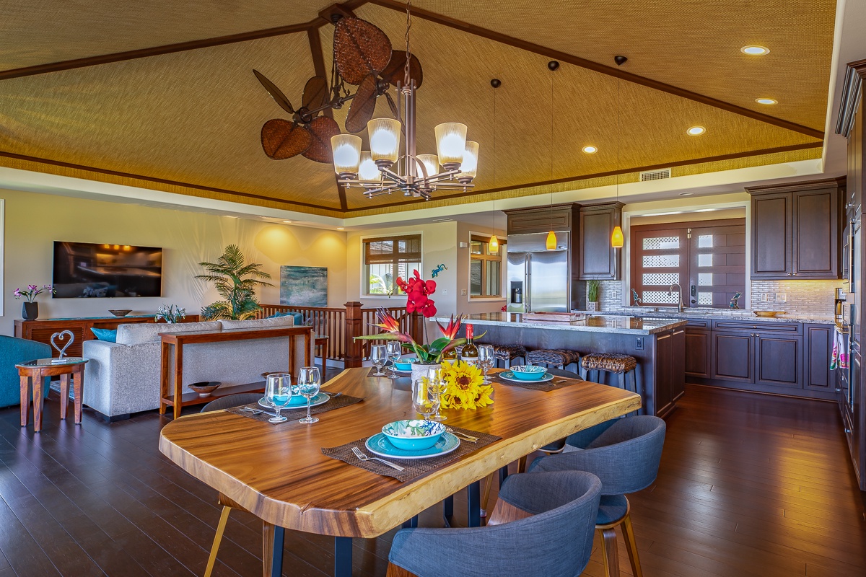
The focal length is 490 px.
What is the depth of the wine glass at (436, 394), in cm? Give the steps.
Edges: (436, 364), (439, 421)
Real size ≈ 19.7 cm
Size in the image = √((439 - 436)² + (421 - 364)²) = 57 px
Distance = focal length × real size / size in the image = 490 × 19.7 / 57 = 169.4 cm
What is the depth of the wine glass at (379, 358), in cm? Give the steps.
Edges: (379, 344), (377, 376)
Real size ≈ 15.7 cm
Size in the image = √((379 - 377)² + (376 - 344)²) = 32 px
Distance = focal length × real size / size in the image = 490 × 15.7 / 32 = 240.4 cm
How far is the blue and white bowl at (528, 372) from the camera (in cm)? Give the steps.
Edges: (511, 371), (546, 371)
Real size ≈ 18.2 cm
Size in the image = 546 - 511 = 35 px
Distance = focal length × real size / size in the image = 490 × 18.2 / 35 = 254.8 cm
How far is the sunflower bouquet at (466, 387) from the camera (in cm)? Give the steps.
Edges: (441, 391), (492, 391)
Real size ≈ 19.6 cm
Size in the image = 492 - 441 = 51 px
Distance = focal length × real size / size in the image = 490 × 19.6 / 51 = 188.3 cm
